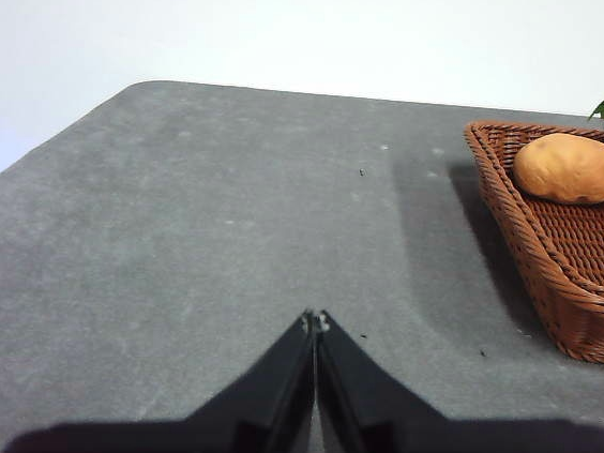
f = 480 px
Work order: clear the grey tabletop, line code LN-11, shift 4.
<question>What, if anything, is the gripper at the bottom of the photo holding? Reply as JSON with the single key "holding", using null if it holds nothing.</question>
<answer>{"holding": null}</answer>
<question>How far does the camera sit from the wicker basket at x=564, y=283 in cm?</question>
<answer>25.3</answer>
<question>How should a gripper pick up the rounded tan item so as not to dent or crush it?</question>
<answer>Gently, with a light grip</answer>
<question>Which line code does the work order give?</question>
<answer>LN-11</answer>
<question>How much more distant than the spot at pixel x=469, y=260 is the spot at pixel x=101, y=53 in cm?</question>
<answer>34.9</answer>
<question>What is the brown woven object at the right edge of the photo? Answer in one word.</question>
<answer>Basket</answer>
